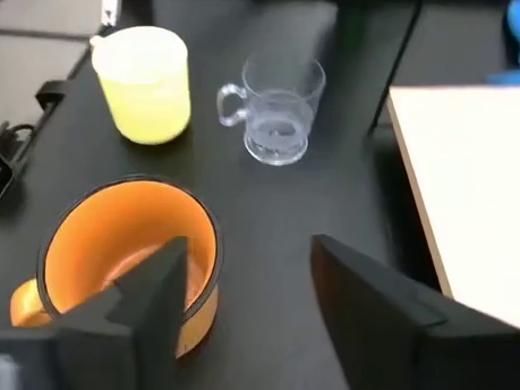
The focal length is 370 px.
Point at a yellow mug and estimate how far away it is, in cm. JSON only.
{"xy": [139, 54], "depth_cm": 34.1}
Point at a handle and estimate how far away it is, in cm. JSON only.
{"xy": [230, 90], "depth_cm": 32.4}
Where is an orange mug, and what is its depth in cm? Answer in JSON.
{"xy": [137, 212], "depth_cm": 26.5}
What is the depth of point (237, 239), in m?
0.320
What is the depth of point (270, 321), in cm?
27.7
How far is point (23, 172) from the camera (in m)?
0.379
